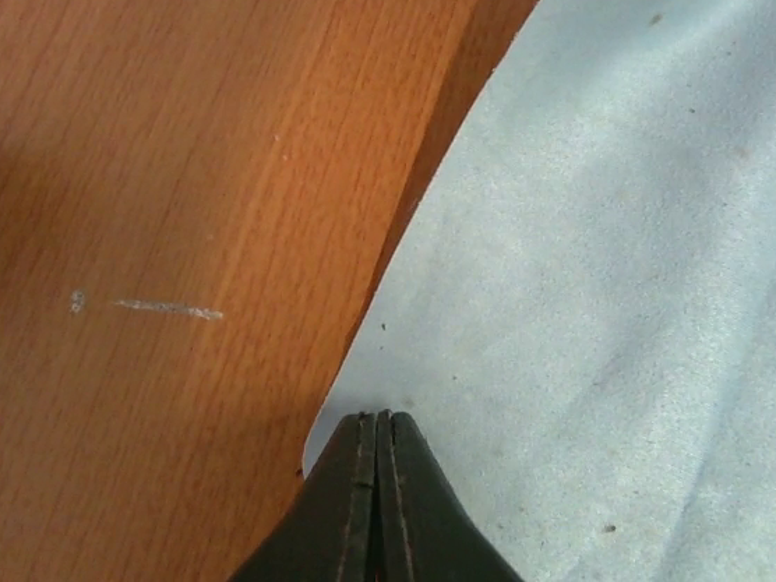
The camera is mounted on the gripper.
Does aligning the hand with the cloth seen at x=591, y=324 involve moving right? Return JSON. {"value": true}
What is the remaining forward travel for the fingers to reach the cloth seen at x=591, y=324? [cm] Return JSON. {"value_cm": 0.9}
